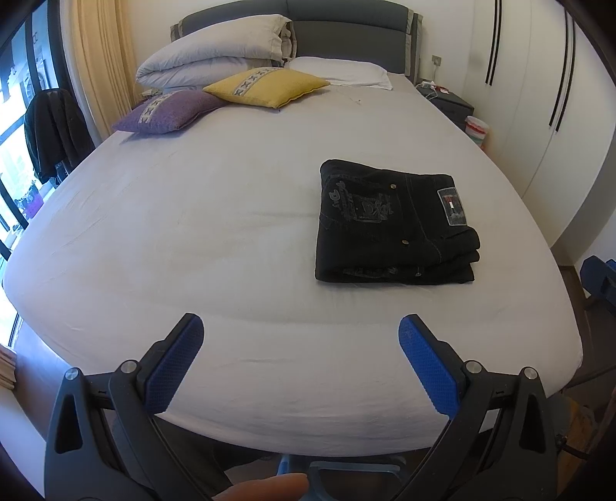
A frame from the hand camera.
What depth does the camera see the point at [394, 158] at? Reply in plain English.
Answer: The distance between the lens and the point at [394, 158] is 53.2 centimetres.
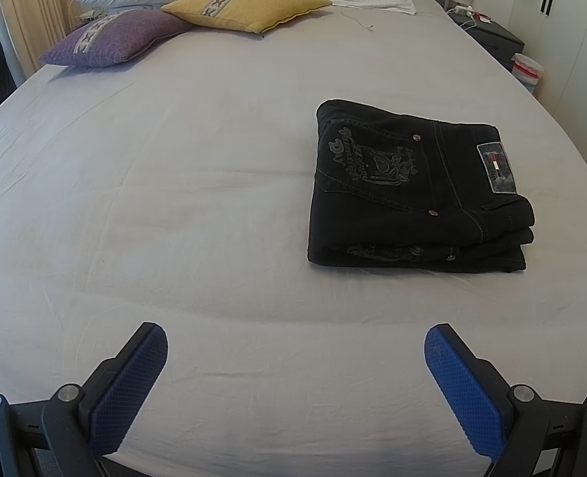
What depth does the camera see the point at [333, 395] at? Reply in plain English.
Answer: The distance between the lens and the point at [333, 395] is 22.9 centimetres.
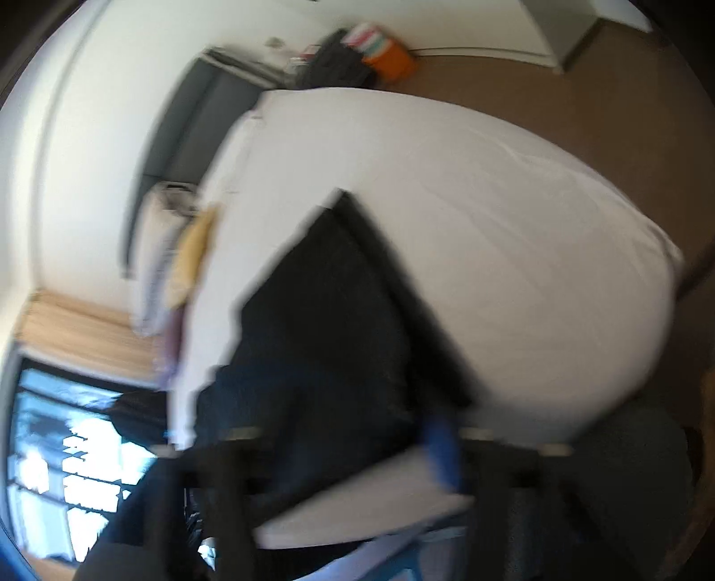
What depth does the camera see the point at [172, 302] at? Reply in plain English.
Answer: The distance between the lens and the point at [172, 302] is 112.0 centimetres.
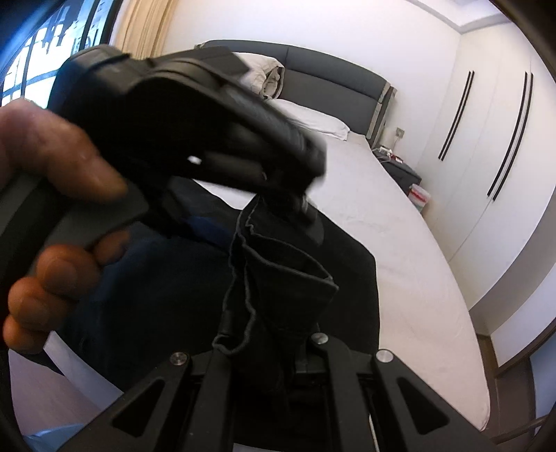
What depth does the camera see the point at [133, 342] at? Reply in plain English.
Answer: The distance between the lens and the point at [133, 342] is 11.6 centimetres.
